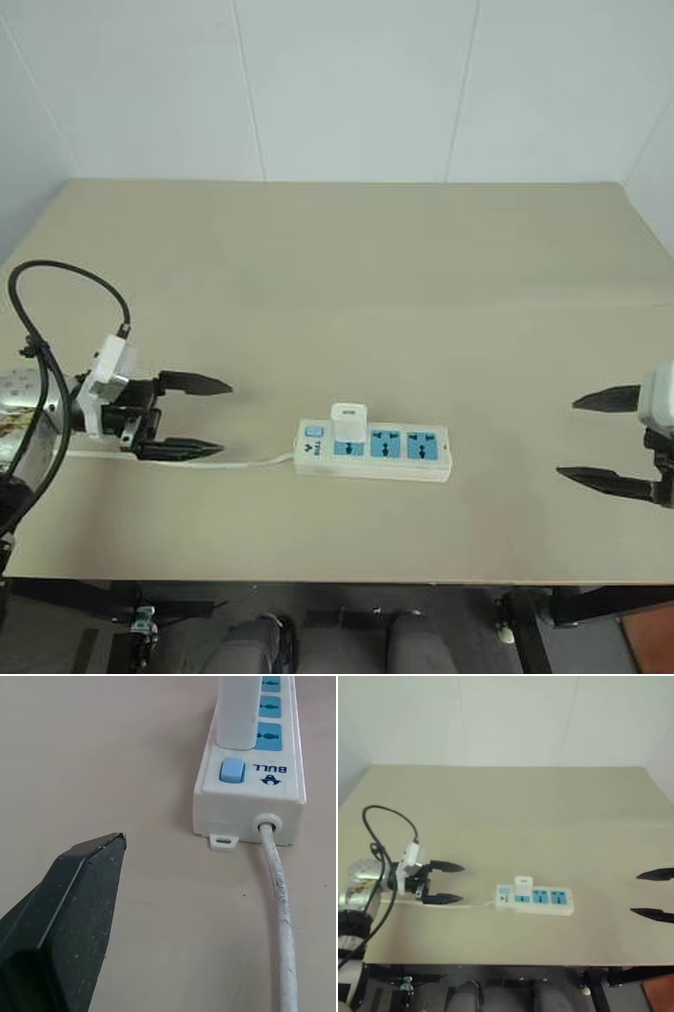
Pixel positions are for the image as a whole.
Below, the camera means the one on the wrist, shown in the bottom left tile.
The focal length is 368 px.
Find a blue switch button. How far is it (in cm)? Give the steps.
Location: (231, 770)
Edge pixels: (220, 770), (244, 770)
Span in the image = 244 - 220 = 24 px
Actual span ~ 1.2 cm
Distance from the camera = focal length * actual span / span in the image = 368 * 1.2 / 24 = 18.4 cm
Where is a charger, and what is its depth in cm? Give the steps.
Location: (241, 697)
Edge pixels: (218, 696), (259, 700)
Span in the image = sqrt((259 - 218)**2 + (700 - 696)**2) = 41 px
Actual span ~ 2.1 cm
Distance from the camera = focal length * actual span / span in the image = 368 * 2.1 / 41 = 18.8 cm
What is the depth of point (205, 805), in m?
0.189
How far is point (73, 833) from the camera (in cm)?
20.9
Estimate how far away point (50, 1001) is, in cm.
6.3
